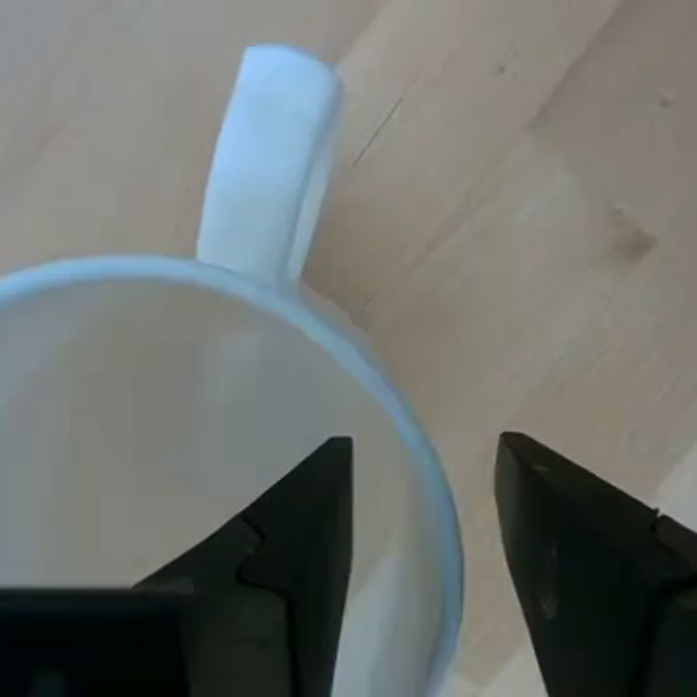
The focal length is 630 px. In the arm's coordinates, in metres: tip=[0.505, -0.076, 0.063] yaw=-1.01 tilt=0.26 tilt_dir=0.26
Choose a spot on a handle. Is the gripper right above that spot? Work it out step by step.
Handle: at (273, 206)
Spot straight below the gripper: (373, 403)
Error right in the picture ≈ -0.023 m
Error up in the picture ≈ 0.043 m
Picture right, in the arm's axes = (cos(yaw), sin(yaw)) = (cos(-1.01), sin(-1.01)) = (0.532, -0.847)
Picture up, in the arm's axes = (-sin(yaw), cos(yaw)) = (0.847, 0.532)
Move = error right × picture right + error up × picture up = -0.023 × (0.532, -0.847) + 0.043 × (0.847, 0.532) = (0.024, 0.042) m
New position = tip + move = (0.505, -0.076) + (0.024, 0.042) = (0.529, -0.034) m
Distance to move = √(0.024² + 0.042²) = 0.048 m
Lined up (within 0.02 m)? 0.048 ≥ 0.02, so no
